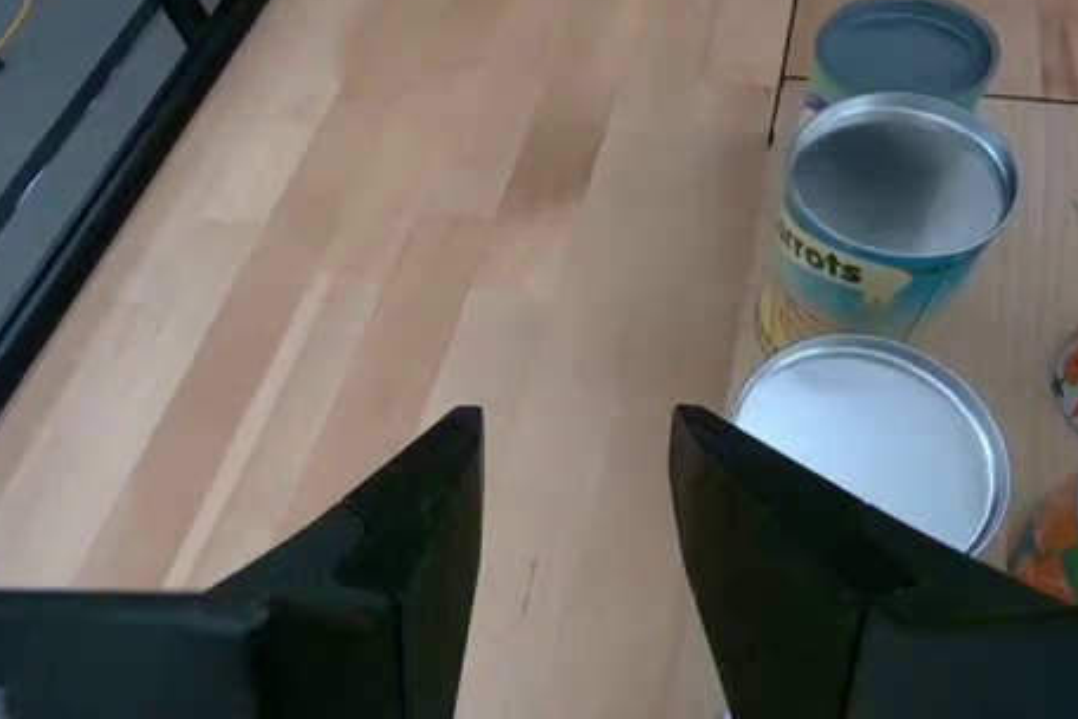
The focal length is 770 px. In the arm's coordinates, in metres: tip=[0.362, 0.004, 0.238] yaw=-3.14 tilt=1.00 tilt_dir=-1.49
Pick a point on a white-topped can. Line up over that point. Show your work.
White-topped can: at (864, 448)
Where the gripper would land: (611, 712)
Offset right in the picture ≈ 0.073 m
Offset up in the picture ≈ 0.039 m
Picture right, in the arm's axes = (cos(yaw), sin(yaw)) = (cos(-3.14), sin(-3.14)) = (-1.000, -0.002)
Picture up, in the arm's axes = (-sin(yaw), cos(yaw)) = (0.002, -1.000)
Move = offset right × picture right + offset up × picture up = 0.073 × (-1.000, -0.002) + 0.039 × (0.002, -1.000) = (-0.073, -0.039) m
Target = tip + move = (0.362, 0.004) + (-0.073, -0.039) = (0.289, -0.035) m
Distance to move = √((-0.073)² + (-0.039)²) = 0.083 m
Lined up before moving (within 0.02 m)? 0.083 ≥ 0.02, so no
